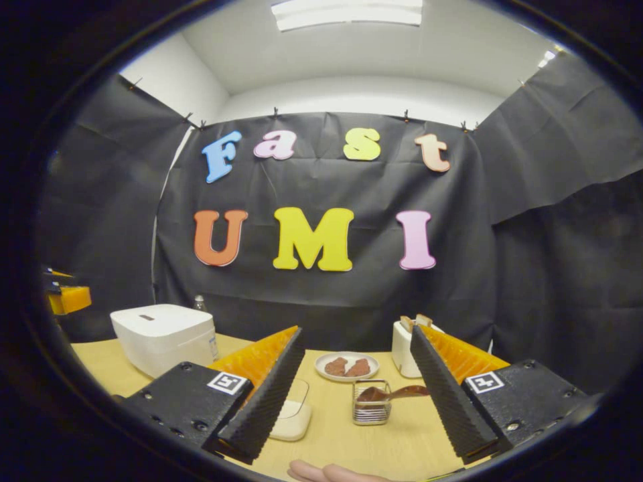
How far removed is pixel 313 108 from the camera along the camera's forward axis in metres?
1.26

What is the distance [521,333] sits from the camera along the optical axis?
1.723ft

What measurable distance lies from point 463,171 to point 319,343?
1.25 metres

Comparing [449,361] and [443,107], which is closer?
[449,361]

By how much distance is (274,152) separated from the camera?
1.08m

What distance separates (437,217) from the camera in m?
0.91

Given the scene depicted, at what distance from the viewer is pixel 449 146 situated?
3.238 feet

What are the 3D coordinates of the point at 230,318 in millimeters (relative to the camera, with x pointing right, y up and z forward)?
(-461, -417, 918)

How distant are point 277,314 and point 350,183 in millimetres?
784

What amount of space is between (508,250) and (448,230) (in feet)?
1.09

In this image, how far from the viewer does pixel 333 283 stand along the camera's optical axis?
3.035 feet

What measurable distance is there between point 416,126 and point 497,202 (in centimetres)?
70.7

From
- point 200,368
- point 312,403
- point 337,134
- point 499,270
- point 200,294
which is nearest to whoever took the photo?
point 200,368

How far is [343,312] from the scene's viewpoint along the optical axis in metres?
0.89

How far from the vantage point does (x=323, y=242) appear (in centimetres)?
96.4

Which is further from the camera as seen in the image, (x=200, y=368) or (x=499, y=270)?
(x=499, y=270)

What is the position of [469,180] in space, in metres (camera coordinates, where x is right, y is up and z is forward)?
(0.787, 0.388, 0.918)
